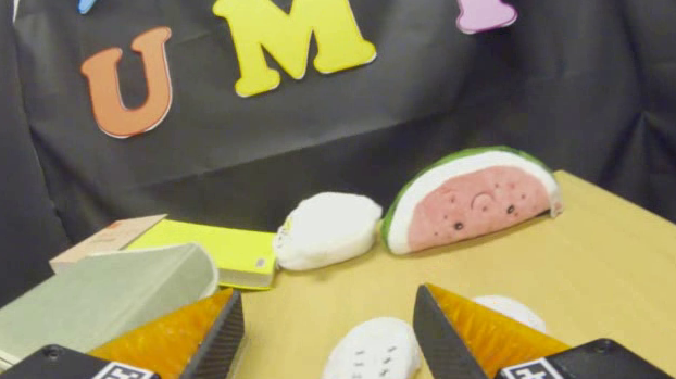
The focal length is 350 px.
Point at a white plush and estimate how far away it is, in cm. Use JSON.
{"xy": [327, 228], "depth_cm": 51.8}
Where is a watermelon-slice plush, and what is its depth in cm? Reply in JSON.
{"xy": [473, 198], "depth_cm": 47.5}
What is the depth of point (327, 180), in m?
0.82
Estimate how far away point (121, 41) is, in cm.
79.9
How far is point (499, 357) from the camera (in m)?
0.08
